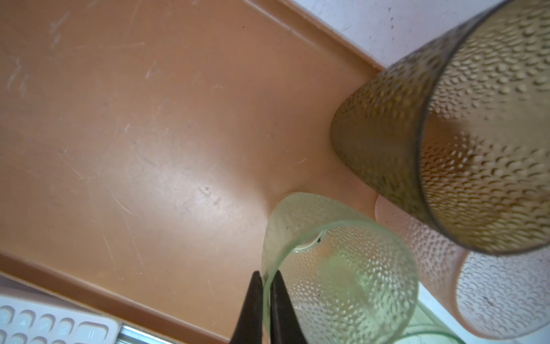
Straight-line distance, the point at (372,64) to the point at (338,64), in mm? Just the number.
23

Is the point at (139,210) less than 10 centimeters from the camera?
Nope

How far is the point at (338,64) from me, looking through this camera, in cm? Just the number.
14.3

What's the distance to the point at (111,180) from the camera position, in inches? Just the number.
6.0

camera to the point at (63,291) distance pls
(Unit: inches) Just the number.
6.5

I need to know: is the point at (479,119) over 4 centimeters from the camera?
Yep

